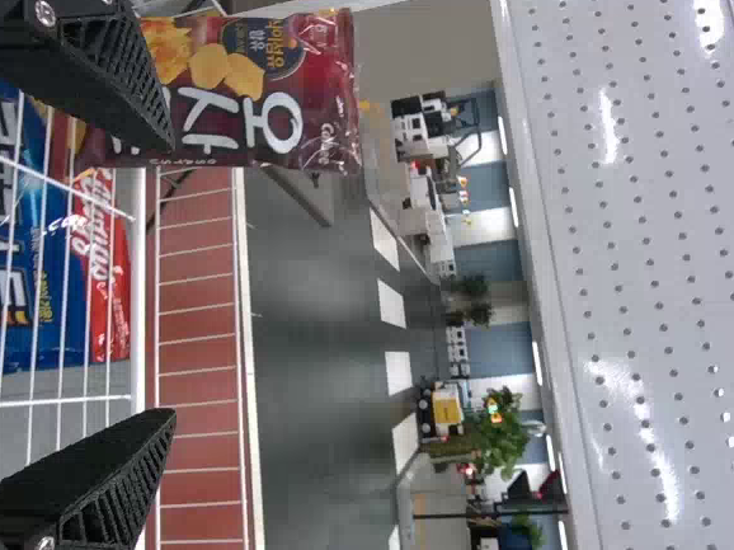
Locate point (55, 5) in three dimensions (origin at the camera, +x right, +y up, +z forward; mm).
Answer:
(-58, 51, 94)

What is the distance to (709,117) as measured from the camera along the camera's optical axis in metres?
0.364

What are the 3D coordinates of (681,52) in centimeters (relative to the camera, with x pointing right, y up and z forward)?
(24.1, 17.1, 37.7)

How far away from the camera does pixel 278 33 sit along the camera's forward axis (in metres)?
0.423

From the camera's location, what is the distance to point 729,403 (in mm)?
327

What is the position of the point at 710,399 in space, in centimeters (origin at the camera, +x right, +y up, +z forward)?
(23.2, -8.4, 33.0)

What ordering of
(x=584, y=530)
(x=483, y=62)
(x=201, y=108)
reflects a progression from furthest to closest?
(x=483, y=62)
(x=201, y=108)
(x=584, y=530)

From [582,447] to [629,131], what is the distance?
238 mm

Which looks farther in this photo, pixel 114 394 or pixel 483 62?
pixel 483 62

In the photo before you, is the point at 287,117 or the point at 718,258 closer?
the point at 718,258

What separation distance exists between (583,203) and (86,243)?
40.3 centimetres

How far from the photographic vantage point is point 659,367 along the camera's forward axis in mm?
341

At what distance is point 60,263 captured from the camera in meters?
0.403

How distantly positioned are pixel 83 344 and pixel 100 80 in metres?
0.358

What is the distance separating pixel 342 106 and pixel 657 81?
250mm

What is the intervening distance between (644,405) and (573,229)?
0.442ft

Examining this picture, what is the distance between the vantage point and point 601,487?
13.19 inches

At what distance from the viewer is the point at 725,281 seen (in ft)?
1.124

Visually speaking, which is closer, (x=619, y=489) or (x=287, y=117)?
(x=619, y=489)

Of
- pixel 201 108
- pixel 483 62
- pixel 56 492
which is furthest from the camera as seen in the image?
pixel 483 62

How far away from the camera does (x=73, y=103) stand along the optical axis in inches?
4.84

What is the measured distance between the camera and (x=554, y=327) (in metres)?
0.362

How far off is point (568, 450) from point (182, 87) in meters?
0.399
